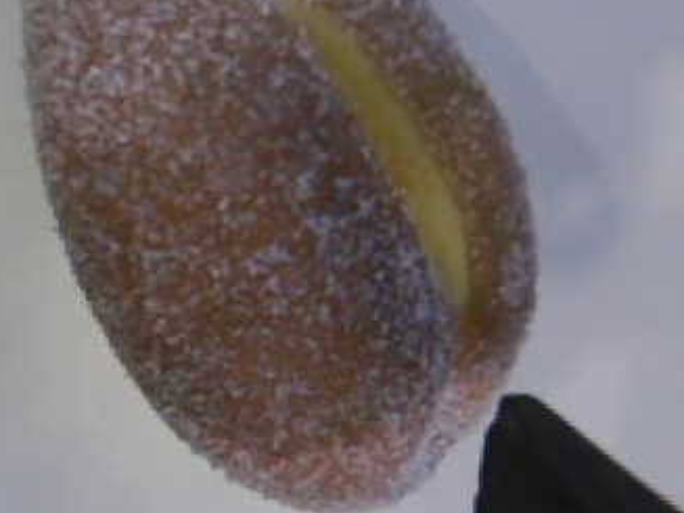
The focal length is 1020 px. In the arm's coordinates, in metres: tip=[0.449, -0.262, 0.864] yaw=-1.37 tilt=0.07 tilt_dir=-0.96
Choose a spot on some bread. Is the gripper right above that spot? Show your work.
Bread: at (277, 151)
Spot straight below the gripper: (210, 381)
Offset right in the image ≈ 0.009 m
Offset up in the image ≈ 0.030 m
Image right, in the arm's axes = (cos(yaw), sin(yaw)) = (cos(-1.37), sin(-1.37)) = (0.199, -0.980)
Image up, in the arm's axes = (-sin(yaw), cos(yaw)) = (0.980, 0.199)
Move = offset right × image right + offset up × image up = 0.009 × (0.199, -0.980) + 0.030 × (0.980, 0.199) = (0.031, -0.003) m
Target = tip + move = (0.449, -0.262) + (0.031, -0.003) = (0.480, -0.265) m
Distance to move = √(0.031² + (-0.003)²) = 0.031 m
Lined up (within 0.02 m)? 0.031 ≥ 0.02, so no
